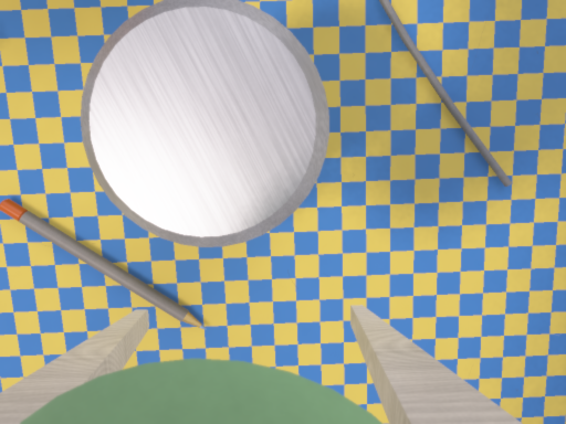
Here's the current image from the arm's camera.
The pen @ (97, 262) lies at roughly 24 cm from the camera.
Measured from the camera, the surface at (97, 31) is 22 cm away.
Out of the can @ (205, 122) and the surface at (136, 256), the one further from the camera is the surface at (136, 256).
